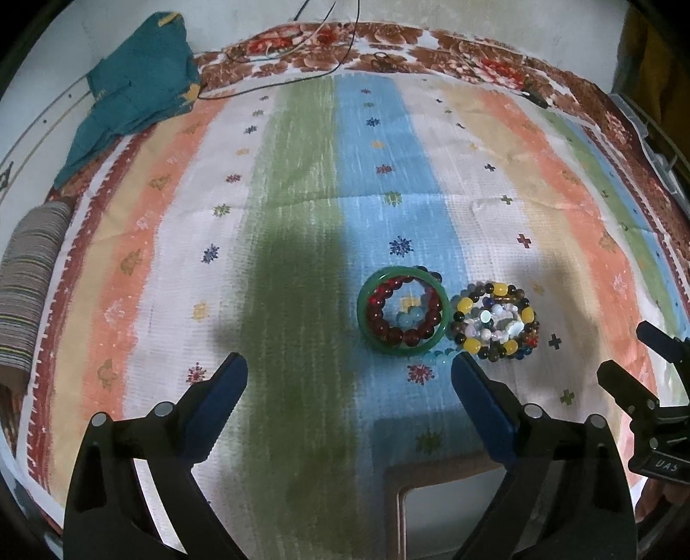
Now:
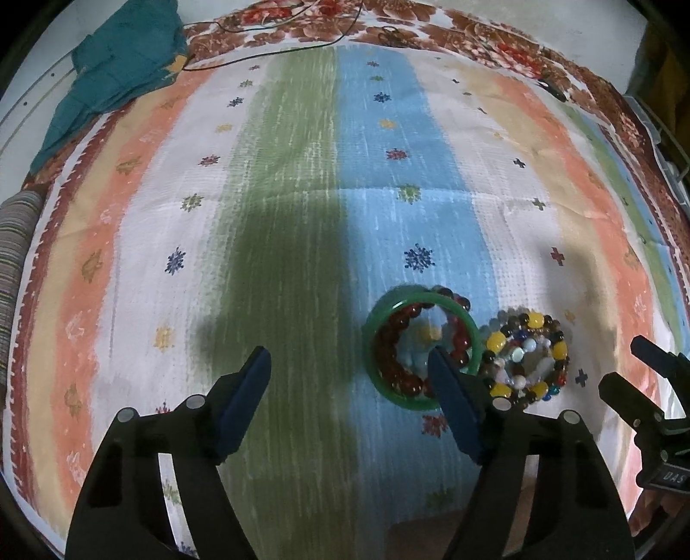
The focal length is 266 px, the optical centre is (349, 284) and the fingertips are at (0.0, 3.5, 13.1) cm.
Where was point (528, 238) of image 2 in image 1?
[495, 228]
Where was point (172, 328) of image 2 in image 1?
[208, 303]
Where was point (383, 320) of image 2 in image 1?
[372, 290]
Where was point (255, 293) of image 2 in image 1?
[275, 275]
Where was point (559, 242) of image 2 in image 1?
[525, 230]
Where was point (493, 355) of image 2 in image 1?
[462, 315]
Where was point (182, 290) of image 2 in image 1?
[217, 275]
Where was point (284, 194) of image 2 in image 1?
[295, 204]
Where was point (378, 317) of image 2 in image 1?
[369, 288]
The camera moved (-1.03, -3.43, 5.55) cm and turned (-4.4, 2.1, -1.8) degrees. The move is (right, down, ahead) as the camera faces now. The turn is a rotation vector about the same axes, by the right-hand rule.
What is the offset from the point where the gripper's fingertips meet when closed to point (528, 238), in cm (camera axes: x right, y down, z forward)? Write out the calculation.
In image 1: (495, 228)
Lens distortion: too large to triangulate
Depth by eye ~ 19.8 cm
Right of the camera ~ 16.1 cm
Down from the camera ~ -4.1 cm
Offset = (right, down, depth) - fingertips = (16.1, -4.1, 19.8) - (0.0, 3.5, 13.1) = (16.1, -7.6, 6.7) cm
If I closed now, would that point be between the fingertips? no
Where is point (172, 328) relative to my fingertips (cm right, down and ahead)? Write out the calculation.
In image 1: (208, 303)
Lens distortion: too large to triangulate
Depth by eye ~ 15.6 cm
Right of the camera ~ -12.5 cm
Down from the camera ~ 3.1 cm
Offset = (right, down, depth) - fingertips = (-12.5, 3.1, 15.6) - (0.0, 3.5, 13.1) = (-12.5, -0.4, 2.5) cm
If I closed now, would that point be between the fingertips? no
